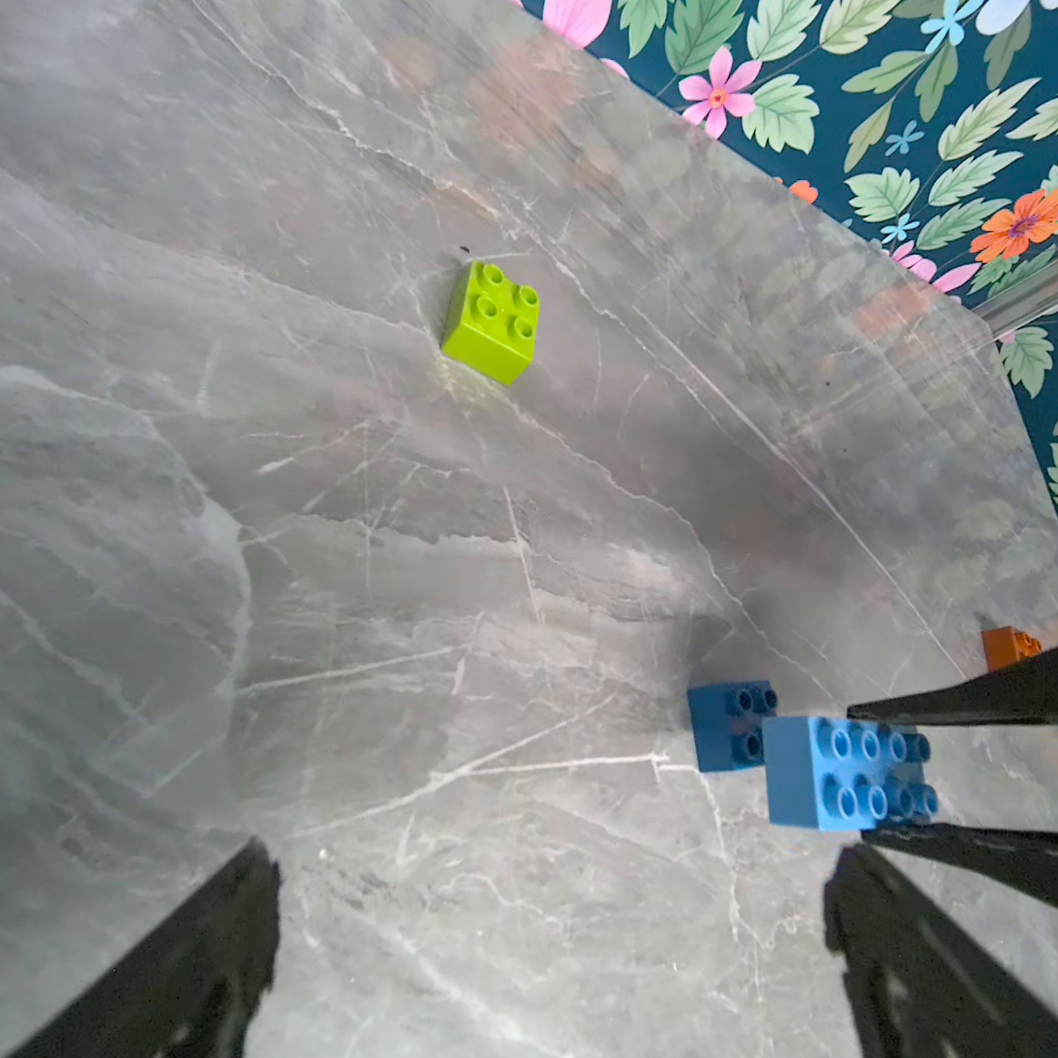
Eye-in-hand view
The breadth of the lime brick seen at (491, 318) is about 0.034 m.
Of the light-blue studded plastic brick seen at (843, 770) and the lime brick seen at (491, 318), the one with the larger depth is the lime brick.
